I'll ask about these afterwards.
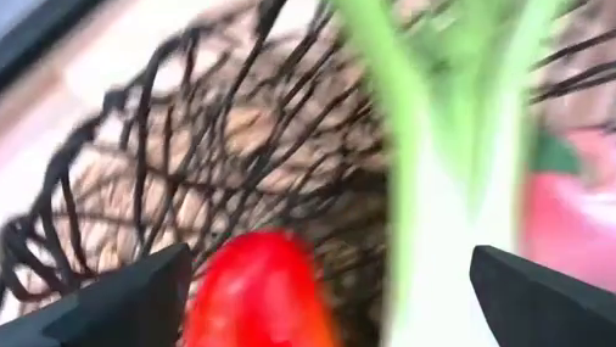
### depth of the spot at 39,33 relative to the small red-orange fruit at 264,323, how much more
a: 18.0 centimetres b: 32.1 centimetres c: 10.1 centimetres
c

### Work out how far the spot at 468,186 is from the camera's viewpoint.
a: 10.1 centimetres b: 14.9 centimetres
b

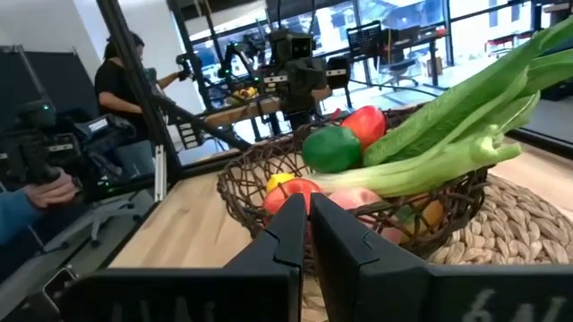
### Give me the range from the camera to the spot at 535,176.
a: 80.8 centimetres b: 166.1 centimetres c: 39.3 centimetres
c

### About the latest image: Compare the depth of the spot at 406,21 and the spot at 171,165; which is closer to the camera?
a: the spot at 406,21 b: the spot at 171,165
b

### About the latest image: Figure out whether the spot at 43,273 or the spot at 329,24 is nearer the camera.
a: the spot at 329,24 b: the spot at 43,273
b

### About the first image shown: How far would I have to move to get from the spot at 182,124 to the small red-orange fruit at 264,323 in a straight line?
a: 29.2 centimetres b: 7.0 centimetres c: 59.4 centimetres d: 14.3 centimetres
d

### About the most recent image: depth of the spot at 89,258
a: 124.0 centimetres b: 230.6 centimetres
b

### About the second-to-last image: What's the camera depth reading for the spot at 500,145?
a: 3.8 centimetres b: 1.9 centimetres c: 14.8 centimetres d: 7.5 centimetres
c

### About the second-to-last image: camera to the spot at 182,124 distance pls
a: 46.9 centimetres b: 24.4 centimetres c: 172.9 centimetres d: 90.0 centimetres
b

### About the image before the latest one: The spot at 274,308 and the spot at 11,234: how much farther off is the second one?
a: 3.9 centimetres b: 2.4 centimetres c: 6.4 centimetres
c

